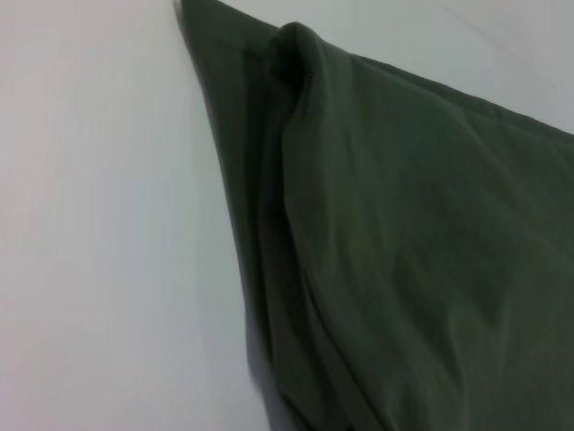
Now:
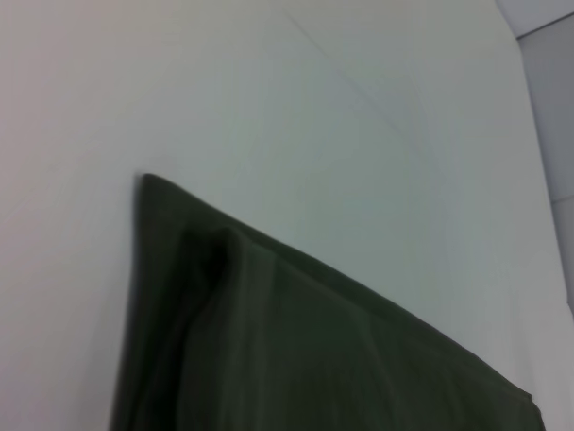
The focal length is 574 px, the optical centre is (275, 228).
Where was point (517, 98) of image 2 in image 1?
out of view
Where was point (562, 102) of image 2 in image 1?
out of view
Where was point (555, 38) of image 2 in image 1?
out of view
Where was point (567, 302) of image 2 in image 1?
out of view
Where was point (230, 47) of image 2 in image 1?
out of view
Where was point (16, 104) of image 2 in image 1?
[94, 74]
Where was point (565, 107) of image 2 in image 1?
out of view
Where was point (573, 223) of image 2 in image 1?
out of view
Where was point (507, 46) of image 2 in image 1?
out of view
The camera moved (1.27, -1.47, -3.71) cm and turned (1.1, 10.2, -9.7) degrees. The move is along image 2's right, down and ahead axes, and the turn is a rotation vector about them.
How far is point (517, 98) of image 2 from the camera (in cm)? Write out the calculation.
In image 1: out of view, so can't triangulate
Estimated depth ≈ 105.6 cm
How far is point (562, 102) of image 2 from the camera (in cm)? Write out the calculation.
In image 1: out of view, so can't triangulate
Estimated depth ≈ 105.0 cm
